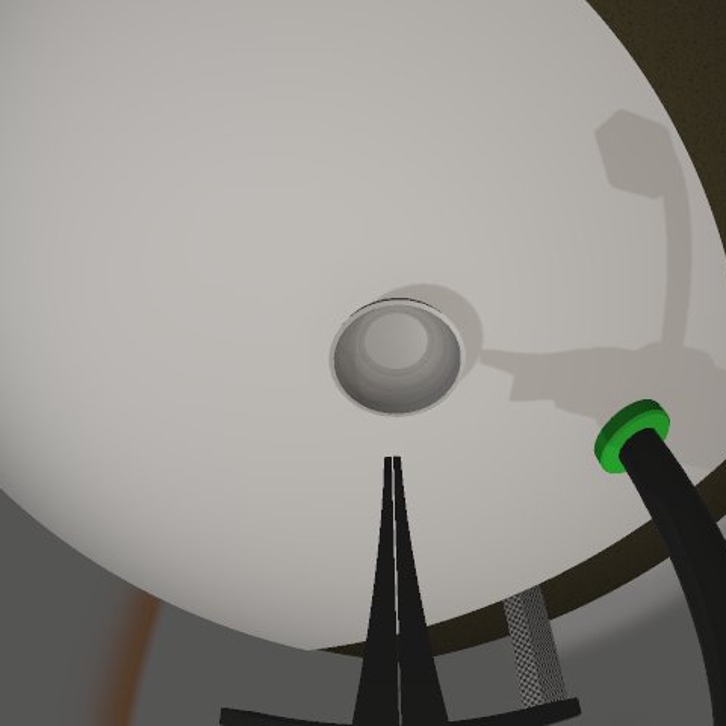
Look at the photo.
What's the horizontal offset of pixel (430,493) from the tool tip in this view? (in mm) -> right 40 mm
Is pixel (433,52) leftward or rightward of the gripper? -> right
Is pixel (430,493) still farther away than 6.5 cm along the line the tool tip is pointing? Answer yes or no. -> yes
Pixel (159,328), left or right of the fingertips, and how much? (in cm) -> left 18.1 cm
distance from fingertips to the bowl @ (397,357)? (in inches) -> roughly 4.3 in
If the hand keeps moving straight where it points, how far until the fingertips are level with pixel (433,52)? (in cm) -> roughly 11.6 cm
